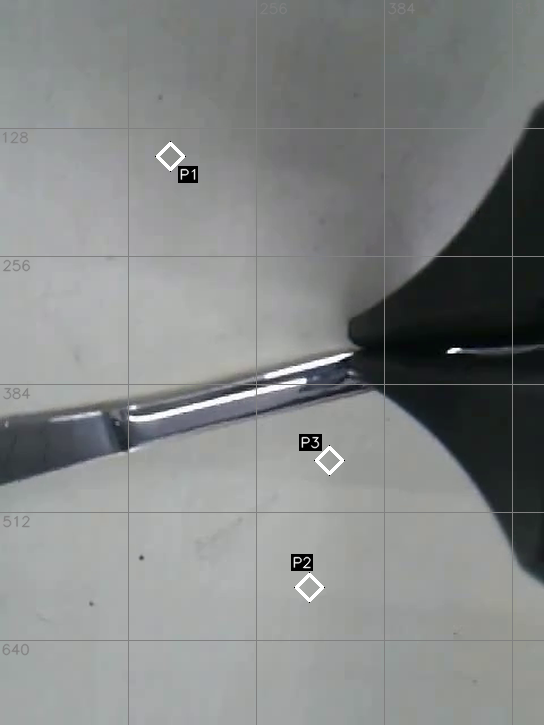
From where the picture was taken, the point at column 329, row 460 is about 0.14 m away.
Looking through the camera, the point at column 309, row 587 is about 0.15 m away.
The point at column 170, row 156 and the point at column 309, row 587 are 0.12 m apart.
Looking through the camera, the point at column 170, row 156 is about 0.11 m away.
